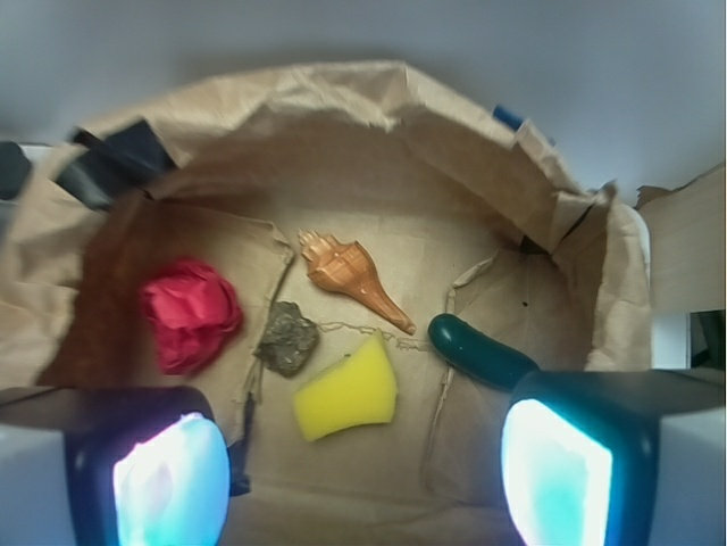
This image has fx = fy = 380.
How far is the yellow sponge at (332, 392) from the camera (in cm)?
19.4
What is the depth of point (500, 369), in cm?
20.2
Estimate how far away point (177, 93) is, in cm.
14.1
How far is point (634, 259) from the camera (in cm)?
11.2
